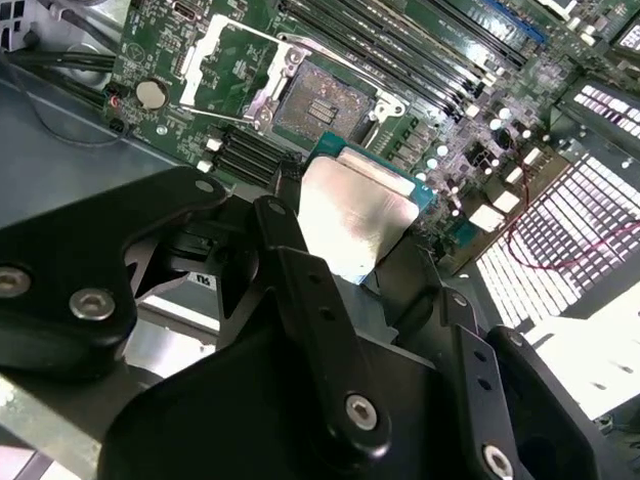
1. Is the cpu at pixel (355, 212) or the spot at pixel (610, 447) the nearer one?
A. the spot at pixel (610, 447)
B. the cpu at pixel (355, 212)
A
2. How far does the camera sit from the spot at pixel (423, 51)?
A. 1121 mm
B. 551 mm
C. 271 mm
C
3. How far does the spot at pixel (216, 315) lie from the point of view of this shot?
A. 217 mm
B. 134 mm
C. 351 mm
A
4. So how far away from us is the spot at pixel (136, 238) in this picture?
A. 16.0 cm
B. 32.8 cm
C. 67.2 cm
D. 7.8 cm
D
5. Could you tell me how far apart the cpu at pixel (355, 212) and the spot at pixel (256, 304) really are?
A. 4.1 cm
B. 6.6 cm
B
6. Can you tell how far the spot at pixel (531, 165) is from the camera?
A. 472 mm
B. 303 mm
B
